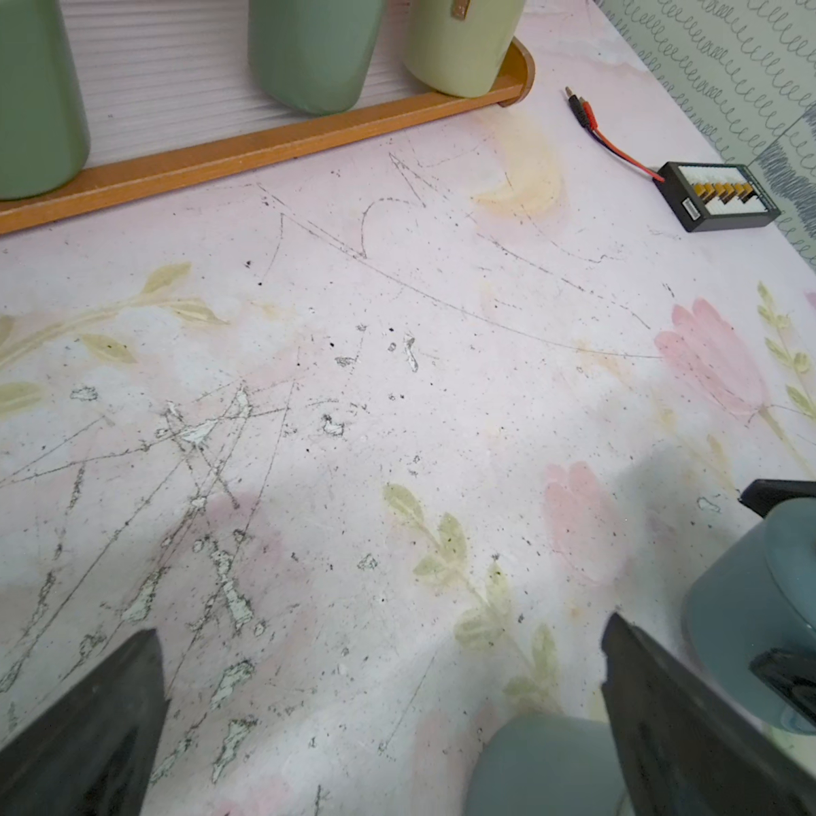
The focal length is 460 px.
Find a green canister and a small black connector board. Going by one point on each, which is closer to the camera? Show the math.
Green canister: at (462, 32), depth ~ 31.5 cm
Small black connector board: at (716, 196), depth ~ 45.1 cm
Depths: 31.5 < 45.1
Answer: green canister
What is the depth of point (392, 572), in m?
0.214
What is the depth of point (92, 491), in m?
0.188
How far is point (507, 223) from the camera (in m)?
0.351
